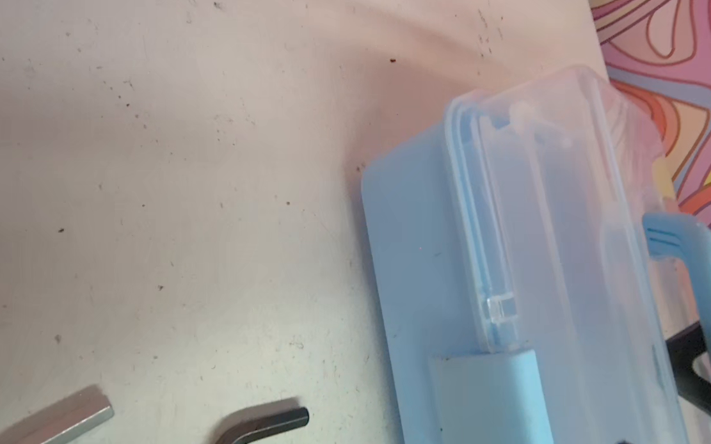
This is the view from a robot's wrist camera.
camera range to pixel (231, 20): 0.24 m.
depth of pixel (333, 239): 0.24 m.
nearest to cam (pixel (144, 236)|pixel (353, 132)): Pixel (144, 236).
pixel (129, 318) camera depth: 0.18 m.
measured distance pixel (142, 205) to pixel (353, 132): 0.12 m.
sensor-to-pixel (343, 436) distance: 0.21 m.
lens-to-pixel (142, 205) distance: 0.19 m.
